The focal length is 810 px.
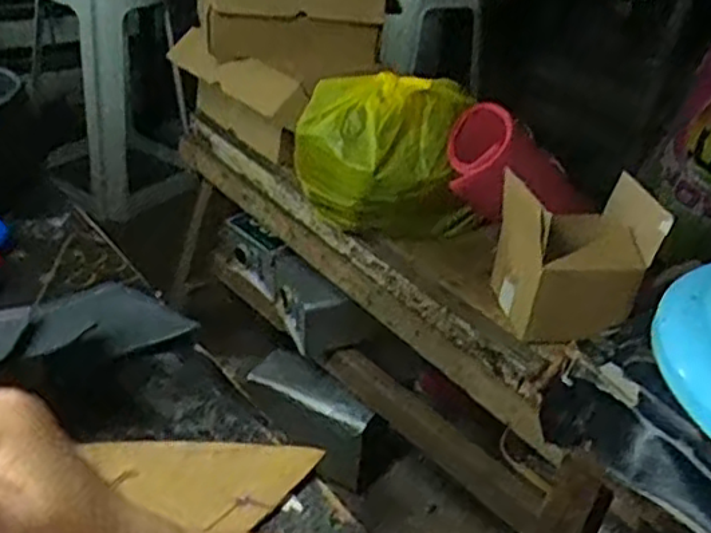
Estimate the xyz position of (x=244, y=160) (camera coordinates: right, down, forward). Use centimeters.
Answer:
(-18.8, -18.0, 137.7)

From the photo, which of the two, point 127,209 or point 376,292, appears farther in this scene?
point 127,209

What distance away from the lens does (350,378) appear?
131.4 centimetres

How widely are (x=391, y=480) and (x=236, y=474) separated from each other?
94.1 centimetres

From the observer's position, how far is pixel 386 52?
2.263 metres

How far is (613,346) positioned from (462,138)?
18.01 inches

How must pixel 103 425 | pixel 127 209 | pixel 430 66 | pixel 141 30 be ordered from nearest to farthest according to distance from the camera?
pixel 103 425 < pixel 127 209 < pixel 430 66 < pixel 141 30

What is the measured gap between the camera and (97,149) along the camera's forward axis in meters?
2.021

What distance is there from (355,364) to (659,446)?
2.456ft

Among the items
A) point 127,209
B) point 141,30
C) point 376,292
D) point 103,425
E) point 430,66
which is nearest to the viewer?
point 103,425

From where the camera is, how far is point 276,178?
4.274 ft

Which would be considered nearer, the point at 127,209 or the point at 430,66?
the point at 127,209

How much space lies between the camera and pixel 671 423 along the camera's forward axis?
59.8cm

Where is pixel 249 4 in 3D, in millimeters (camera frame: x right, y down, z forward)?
(-163, -405, 1257)

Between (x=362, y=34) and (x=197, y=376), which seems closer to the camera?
(x=197, y=376)

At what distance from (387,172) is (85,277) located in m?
0.576

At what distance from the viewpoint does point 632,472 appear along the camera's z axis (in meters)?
0.605

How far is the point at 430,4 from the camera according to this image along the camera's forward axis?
7.339 feet

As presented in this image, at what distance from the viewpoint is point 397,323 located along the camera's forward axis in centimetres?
111.4

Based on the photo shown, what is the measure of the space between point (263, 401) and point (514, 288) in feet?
1.779

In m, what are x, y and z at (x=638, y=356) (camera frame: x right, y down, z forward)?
(0.230, 0.074, 0.657)

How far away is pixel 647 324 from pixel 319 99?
20.87 inches

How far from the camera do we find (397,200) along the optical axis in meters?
1.053
